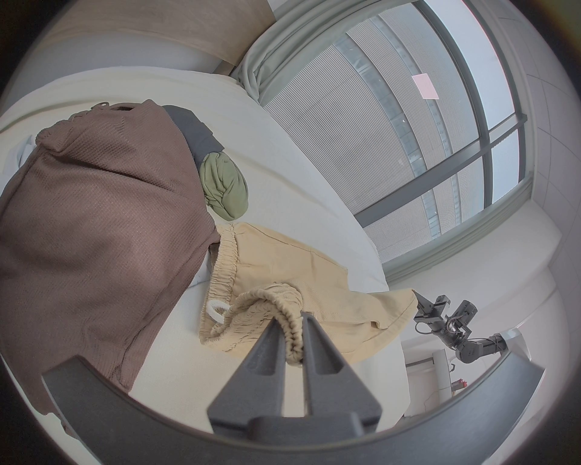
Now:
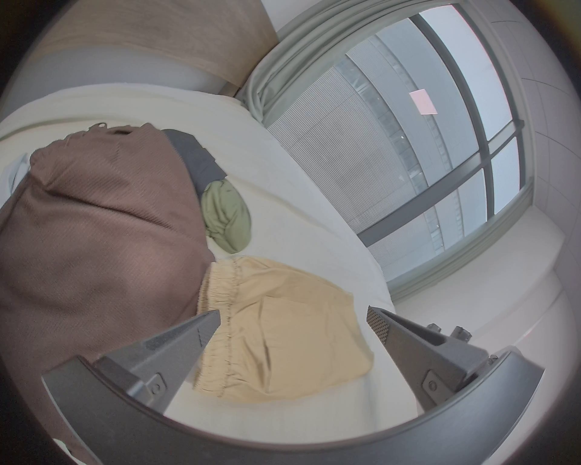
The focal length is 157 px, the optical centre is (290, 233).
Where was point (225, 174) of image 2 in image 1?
[222, 148]
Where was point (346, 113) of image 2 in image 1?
[345, 92]
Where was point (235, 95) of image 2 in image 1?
[230, 74]
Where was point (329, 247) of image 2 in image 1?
[324, 223]
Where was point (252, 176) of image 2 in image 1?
[249, 152]
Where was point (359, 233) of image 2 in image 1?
[356, 214]
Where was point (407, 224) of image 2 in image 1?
[404, 206]
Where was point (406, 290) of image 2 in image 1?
[401, 272]
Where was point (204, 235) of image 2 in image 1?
[203, 201]
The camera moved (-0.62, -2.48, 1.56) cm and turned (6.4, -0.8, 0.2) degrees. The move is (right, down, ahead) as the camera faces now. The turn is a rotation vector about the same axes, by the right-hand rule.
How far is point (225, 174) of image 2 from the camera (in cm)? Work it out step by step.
In image 1: (222, 148)
Lens distortion: too large to triangulate
Depth by eye ≈ 27.7 cm
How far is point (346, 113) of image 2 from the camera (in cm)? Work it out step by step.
In image 1: (345, 92)
Lens distortion: too large to triangulate
Depth by eye ≈ 91.2 cm
